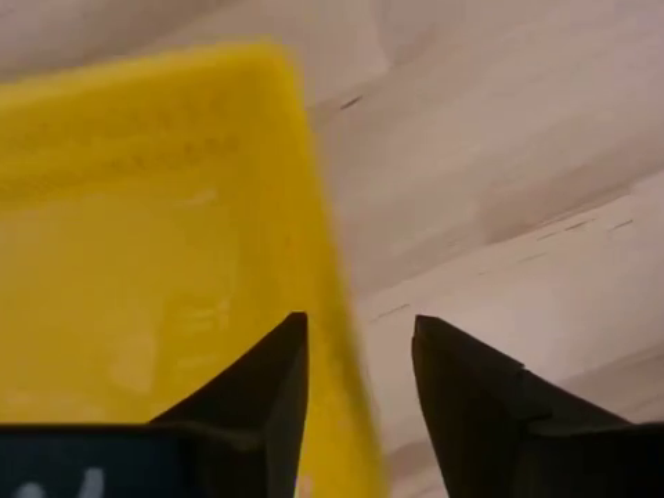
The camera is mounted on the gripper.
(1) Give me the depth of the spot at pixel (126,53). Answer in a sentence.
Solution: The scene depth at the spot at pixel (126,53) is 14.8 cm.
(2) Tell me the distance from the viewpoint to the spot at pixel (33,399). Answer in a sentence.
Solution: The estimated depth of the spot at pixel (33,399) from the camera is 19.1 cm.
(3) Given the spot at pixel (475,155) and the spot at pixel (8,29), return the one closer to the camera. Answer in a sentence.
Solution: From the camera's viewpoint, the closer of the spot at pixel (475,155) and the spot at pixel (8,29) is the spot at pixel (8,29).
(4) nearer the camera? the spot at pixel (100,49) or the spot at pixel (271,320)
Answer in a sentence.
Solution: Depth-wise, of the spot at pixel (100,49) and the spot at pixel (271,320), the nearer is the spot at pixel (100,49).
(5) From where this photo was taken, how far away is the spot at pixel (504,36)? Answer in a sentence.
Solution: From the viewpoint of this photo, the spot at pixel (504,36) is 17.1 cm away.
(6) how far away is the spot at pixel (33,399) from the spot at pixel (126,53)
Answer in a sentence.
Solution: As the crow flies, the spot at pixel (126,53) to the spot at pixel (33,399) is 15.1 cm.
